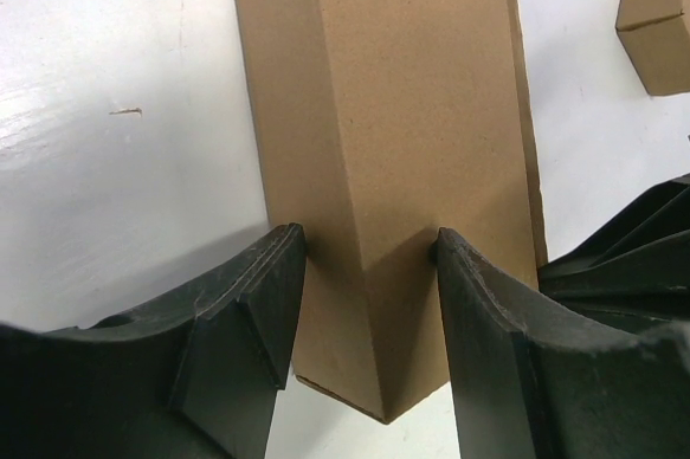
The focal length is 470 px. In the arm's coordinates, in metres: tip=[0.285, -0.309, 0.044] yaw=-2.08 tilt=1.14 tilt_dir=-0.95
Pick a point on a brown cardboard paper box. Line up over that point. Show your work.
Brown cardboard paper box: pixel (391, 104)
Where the gripper would land: (369, 233)
Error right in the picture ≈ -0.004 m
Error up in the picture ≈ 0.039 m
Picture right, in the arm's axes = (cos(yaw), sin(yaw)) = (cos(-2.08), sin(-2.08)) = (-0.487, -0.873)
Picture up, in the arm's axes = (-sin(yaw), cos(yaw)) = (0.873, -0.487)
Move = error right × picture right + error up × picture up = -0.004 × (-0.487, -0.873) + 0.039 × (0.873, -0.487) = (0.036, -0.016) m
New position = tip + move = (0.285, -0.309) + (0.036, -0.016) = (0.321, -0.325) m
Distance to move = √(0.036² + (-0.016)²) = 0.039 m
Lined up before moving (within 0.02 m)? 0.039 ≥ 0.02, so no
